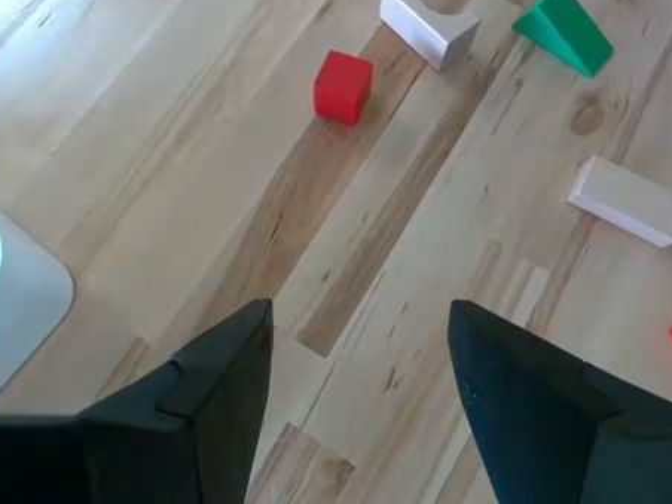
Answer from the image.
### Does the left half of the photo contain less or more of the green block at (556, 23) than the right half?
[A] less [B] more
[A] less

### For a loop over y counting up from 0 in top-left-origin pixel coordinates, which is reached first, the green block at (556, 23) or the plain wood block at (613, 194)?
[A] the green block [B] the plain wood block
[A] the green block

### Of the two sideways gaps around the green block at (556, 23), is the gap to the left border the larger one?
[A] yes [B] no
[A] yes

